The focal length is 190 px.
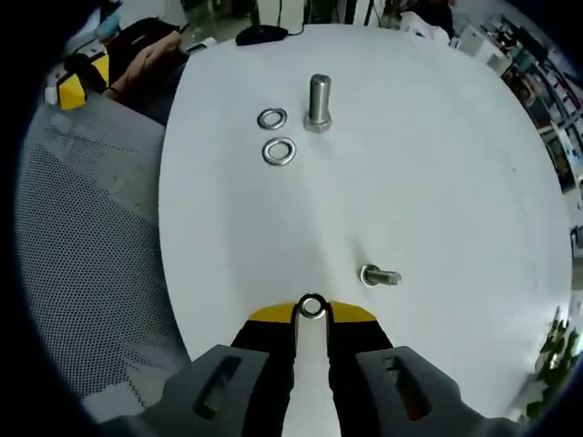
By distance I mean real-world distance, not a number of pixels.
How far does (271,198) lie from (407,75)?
0.334 metres

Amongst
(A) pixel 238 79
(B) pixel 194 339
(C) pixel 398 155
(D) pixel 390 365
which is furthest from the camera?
(A) pixel 238 79

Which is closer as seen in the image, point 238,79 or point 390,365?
point 390,365

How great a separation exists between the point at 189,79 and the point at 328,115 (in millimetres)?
300

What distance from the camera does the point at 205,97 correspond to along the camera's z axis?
0.230 m

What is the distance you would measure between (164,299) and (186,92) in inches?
13.17

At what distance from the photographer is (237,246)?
0.582ft

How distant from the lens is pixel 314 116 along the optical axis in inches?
7.37

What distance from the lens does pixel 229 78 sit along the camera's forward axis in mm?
240

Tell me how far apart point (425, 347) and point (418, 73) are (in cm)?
45.1

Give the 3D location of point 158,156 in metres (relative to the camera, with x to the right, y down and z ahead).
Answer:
(-0.218, -0.092, 0.215)

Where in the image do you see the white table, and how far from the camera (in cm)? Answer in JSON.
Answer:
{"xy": [437, 155], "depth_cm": 20.0}

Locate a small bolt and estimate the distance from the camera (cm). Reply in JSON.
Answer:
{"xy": [381, 276], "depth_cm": 13.0}

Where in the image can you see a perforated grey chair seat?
(91, 273)

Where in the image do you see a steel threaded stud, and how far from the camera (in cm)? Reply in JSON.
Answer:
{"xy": [318, 102], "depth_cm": 16.5}

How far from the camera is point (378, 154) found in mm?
199

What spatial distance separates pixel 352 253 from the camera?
17.5cm

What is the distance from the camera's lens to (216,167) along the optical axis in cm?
19.8

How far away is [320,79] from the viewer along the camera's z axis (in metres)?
0.141

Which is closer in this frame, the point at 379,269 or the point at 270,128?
the point at 379,269

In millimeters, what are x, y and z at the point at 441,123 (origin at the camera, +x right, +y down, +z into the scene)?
(211, -146, 214)
